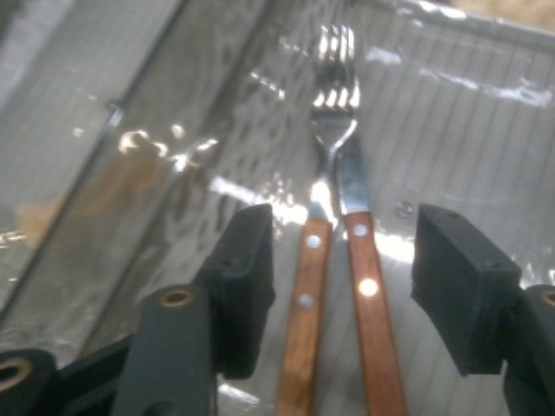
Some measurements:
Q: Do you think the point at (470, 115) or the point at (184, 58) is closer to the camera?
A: The point at (184, 58), by the look of it.
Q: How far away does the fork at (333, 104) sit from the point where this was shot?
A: Its depth is about 207 millimetres.
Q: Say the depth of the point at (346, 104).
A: Around 206 millimetres.
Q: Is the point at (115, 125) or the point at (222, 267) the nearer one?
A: The point at (222, 267) is closer.
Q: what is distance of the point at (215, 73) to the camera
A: It's 189 millimetres away.
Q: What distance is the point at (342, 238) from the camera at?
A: Maybe 187 millimetres.
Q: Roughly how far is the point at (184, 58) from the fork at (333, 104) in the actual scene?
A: That's roughly 83 millimetres.
